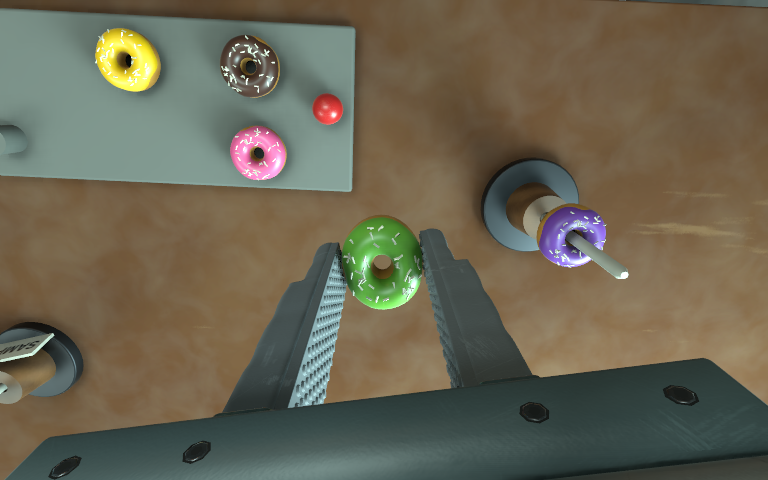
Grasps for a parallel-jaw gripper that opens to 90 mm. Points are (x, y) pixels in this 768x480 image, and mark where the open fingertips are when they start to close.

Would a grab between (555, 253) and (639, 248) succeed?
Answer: Yes

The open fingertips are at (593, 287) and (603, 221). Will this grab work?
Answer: Yes

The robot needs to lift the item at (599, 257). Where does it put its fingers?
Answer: [[579, 272], [612, 236]]

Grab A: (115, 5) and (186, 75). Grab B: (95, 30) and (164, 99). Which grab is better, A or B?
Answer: B

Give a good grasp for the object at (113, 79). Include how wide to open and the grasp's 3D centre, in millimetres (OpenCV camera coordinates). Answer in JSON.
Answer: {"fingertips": [[132, 16], [136, 103]], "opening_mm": 67, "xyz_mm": [-208, -149, 335]}

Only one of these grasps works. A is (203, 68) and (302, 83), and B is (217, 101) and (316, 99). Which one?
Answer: A

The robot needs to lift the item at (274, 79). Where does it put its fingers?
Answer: [[248, 109], [259, 22]]

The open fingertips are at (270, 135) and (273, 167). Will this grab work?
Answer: No

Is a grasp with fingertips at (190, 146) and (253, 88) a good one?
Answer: No

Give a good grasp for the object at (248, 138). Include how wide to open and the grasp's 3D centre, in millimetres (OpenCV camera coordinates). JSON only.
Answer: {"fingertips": [[243, 114], [278, 187]], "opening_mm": 68, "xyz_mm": [-110, -79, 359]}

